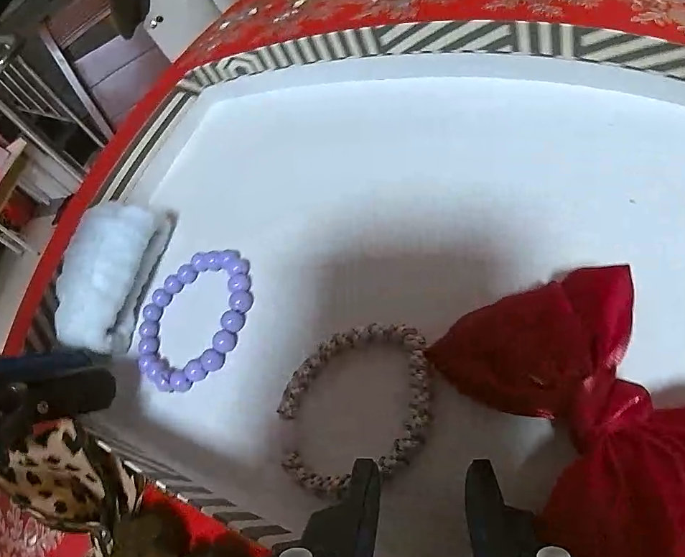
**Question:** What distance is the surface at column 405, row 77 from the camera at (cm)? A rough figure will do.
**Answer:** I'd say 23 cm.

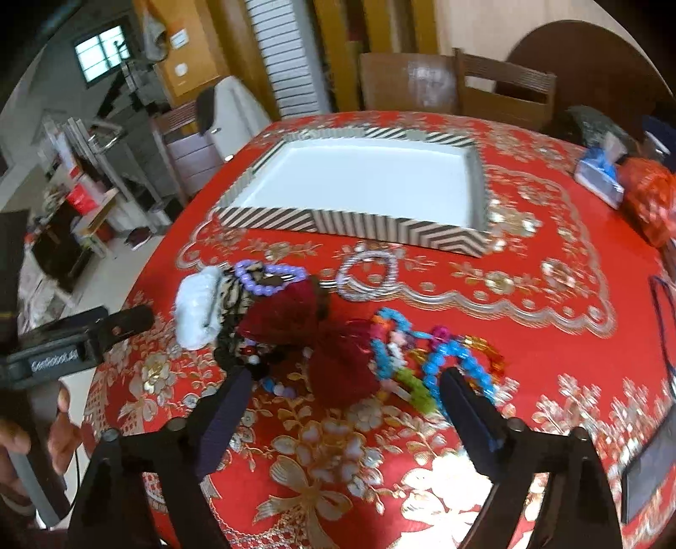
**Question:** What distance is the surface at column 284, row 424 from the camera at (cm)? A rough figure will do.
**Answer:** I'd say 18 cm.

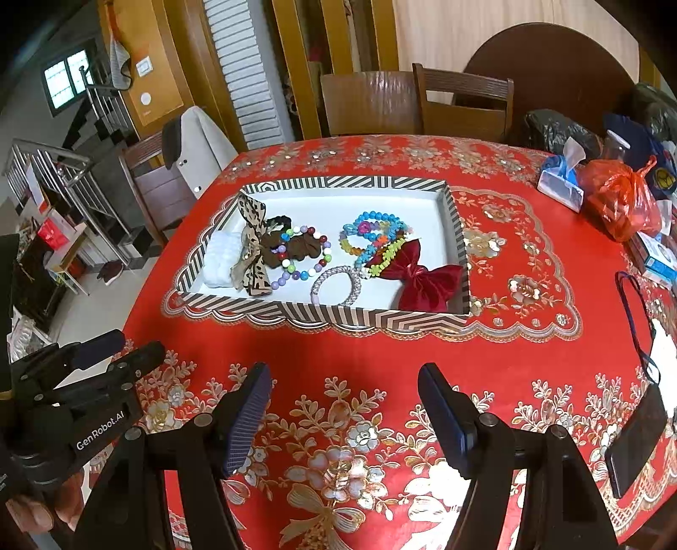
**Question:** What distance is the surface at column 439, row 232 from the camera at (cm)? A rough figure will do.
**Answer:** I'd say 32 cm.

